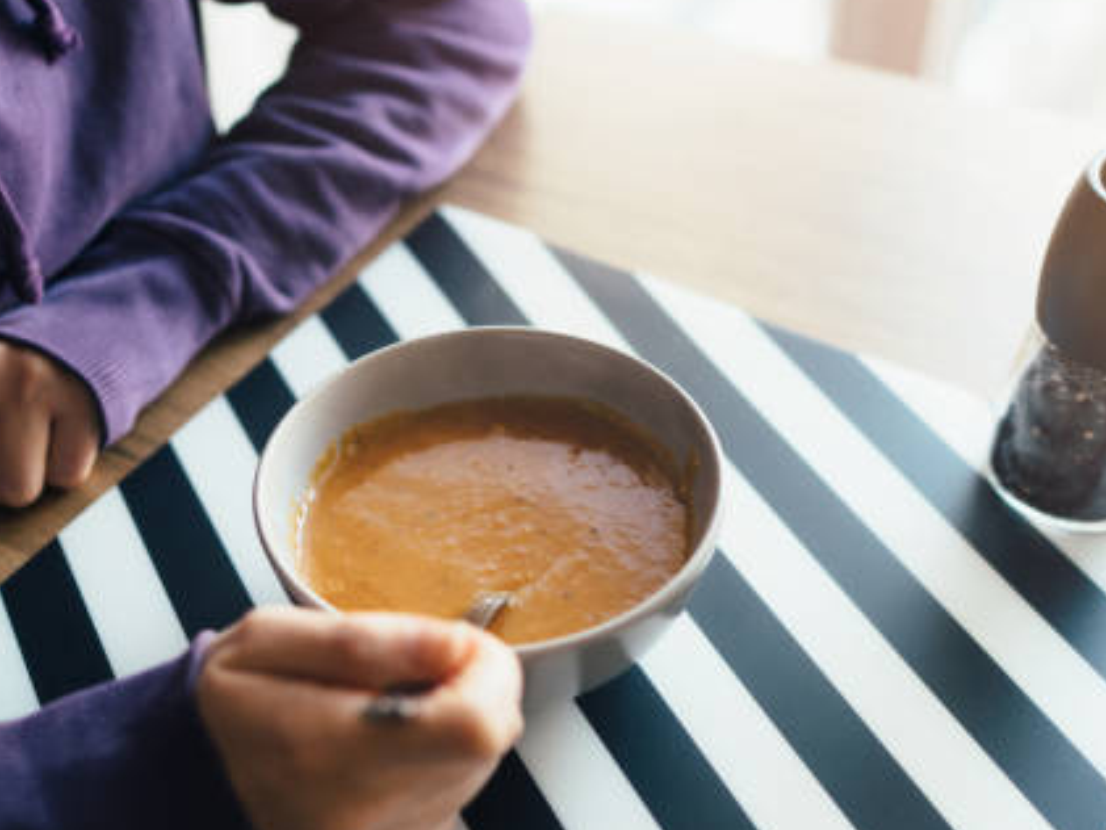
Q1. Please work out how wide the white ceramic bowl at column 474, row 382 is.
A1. Edge to edge, the white ceramic bowl at column 474, row 382 spans 5.9 in.

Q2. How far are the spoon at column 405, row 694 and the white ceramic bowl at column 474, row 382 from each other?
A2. The actual distance between the spoon at column 405, row 694 and the white ceramic bowl at column 474, row 382 is close to 6.3 in.

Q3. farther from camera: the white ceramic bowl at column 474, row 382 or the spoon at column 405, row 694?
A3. For the white ceramic bowl at column 474, row 382 versus the spoon at column 405, row 694, the deeper object is the white ceramic bowl.

